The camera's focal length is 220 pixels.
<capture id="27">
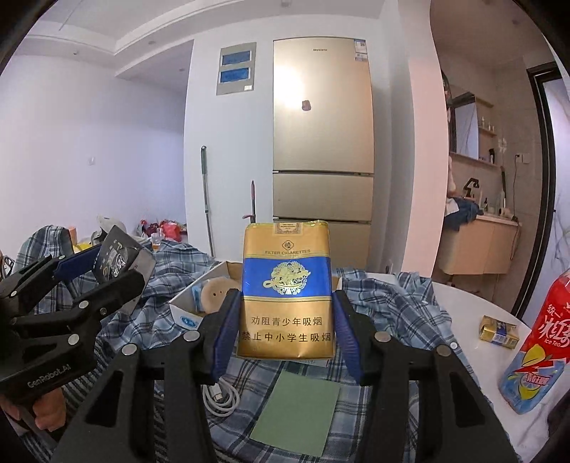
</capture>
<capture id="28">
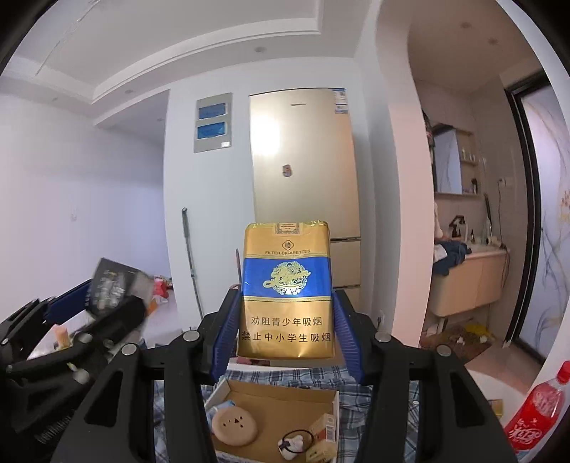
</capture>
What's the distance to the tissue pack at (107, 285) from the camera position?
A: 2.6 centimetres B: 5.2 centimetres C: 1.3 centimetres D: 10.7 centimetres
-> D
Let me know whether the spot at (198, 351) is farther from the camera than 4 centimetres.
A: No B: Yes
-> B
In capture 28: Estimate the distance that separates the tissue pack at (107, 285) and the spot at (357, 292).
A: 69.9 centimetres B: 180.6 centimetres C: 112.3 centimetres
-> C
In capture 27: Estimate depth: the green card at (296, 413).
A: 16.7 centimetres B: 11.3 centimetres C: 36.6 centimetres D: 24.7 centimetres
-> A
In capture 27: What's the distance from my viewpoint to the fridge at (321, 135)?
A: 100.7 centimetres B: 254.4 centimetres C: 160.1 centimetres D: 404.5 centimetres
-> A
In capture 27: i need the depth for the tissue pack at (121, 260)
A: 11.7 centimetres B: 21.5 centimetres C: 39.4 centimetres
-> A
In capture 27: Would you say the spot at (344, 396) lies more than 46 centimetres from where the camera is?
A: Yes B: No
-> B
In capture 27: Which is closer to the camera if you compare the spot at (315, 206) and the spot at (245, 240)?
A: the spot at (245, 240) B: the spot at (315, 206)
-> A
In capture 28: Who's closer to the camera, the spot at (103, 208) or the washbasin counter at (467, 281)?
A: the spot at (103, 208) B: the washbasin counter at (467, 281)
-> B
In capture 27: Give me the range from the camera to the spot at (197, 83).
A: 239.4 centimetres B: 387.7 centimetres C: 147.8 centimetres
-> C
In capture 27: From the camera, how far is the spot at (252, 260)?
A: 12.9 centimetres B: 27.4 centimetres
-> A
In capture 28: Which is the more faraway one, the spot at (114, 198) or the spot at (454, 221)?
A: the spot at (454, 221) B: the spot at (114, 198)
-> B
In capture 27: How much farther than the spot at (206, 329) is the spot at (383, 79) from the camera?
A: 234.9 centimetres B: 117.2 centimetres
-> B
